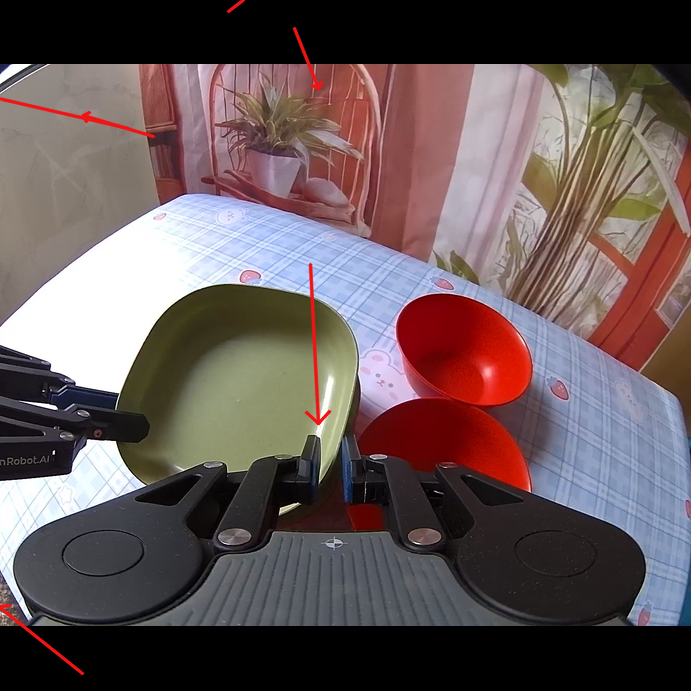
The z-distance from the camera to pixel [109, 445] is 220 mm.
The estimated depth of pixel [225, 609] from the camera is 37 mm.
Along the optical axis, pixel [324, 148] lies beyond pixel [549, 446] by 216 mm.
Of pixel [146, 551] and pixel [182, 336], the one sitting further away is pixel [182, 336].
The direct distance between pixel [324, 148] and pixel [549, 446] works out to 532 mm.
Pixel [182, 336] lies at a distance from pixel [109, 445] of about 119 mm.
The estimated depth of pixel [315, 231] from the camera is 439 mm.
